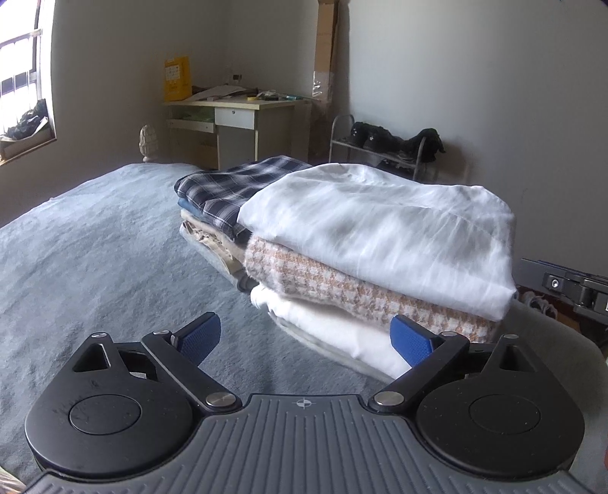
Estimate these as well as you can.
### Tell me how far into the scene point (65, 233) sits, measured from the camera. A rough figure will do. Tell me briefly.
It's 548 millimeters away.

### I'd like the distance from the camera to point (151, 150). A rough figure will do. Tell me briefly.
1039 millimeters from the camera.

### Is point (497, 81) nearer than 500 millimeters to the camera or not? True or false?
false

### distance from camera to point (454, 146)? A rough figure will do. Tell me briefly.
I'd say 1238 millimeters.

### Could you check if point (261, 170) is closer to the camera than 1000 millimeters? True or false?
true

### Say whether point (151, 88) is located less than 2000 millimeters from the camera that shot this. True or false?
true

### I'm wondering how far point (261, 170) is from point (497, 81). A rough figure will do. Tell me briefly.
They're about 1259 millimeters apart.

